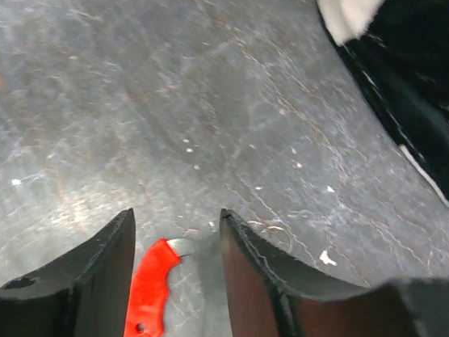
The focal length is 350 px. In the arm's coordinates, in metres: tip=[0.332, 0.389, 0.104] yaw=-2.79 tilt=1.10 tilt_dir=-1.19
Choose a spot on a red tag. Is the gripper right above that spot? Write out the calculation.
Red tag: pixel (150, 297)
Going straight down, the gripper lands at: (188, 230)
Gap right in the image ≈ -0.026 m
Gap up in the image ≈ -0.044 m
Image right, in the arm's axes = (cos(yaw), sin(yaw)) = (cos(-2.79), sin(-2.79)) = (-0.939, -0.344)
Image up, in the arm's axes = (-sin(yaw), cos(yaw)) = (0.344, -0.939)
Move = gap right × image right + gap up × image up = -0.026 × (-0.939, -0.344) + (-0.044) × (0.344, -0.939) = (0.009, 0.050) m
Target = tip + move = (0.332, 0.389) + (0.009, 0.050) = (0.341, 0.439) m
Distance to move = √(0.009² + 0.050²) = 0.051 m
Lined up (within 0.02 m)? 0.051 ≥ 0.02, so no
